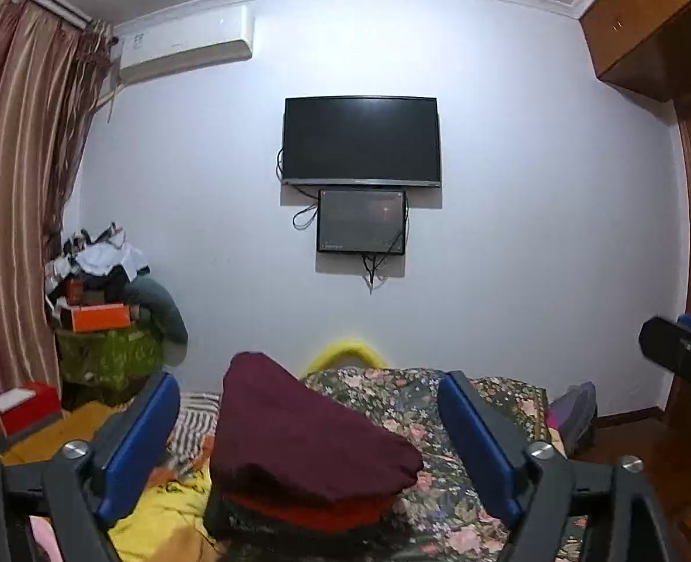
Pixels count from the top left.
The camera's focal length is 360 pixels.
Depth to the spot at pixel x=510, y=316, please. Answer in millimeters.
Approximately 1611 mm.

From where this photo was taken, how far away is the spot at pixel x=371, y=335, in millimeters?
It's 1667 mm away.

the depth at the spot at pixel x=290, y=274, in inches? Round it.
Depth: 65 in.

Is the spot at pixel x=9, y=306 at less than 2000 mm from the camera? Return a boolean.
true

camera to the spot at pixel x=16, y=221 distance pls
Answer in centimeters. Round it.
About 110 cm.

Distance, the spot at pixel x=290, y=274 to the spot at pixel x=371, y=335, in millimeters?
Around 478 mm, point to point.

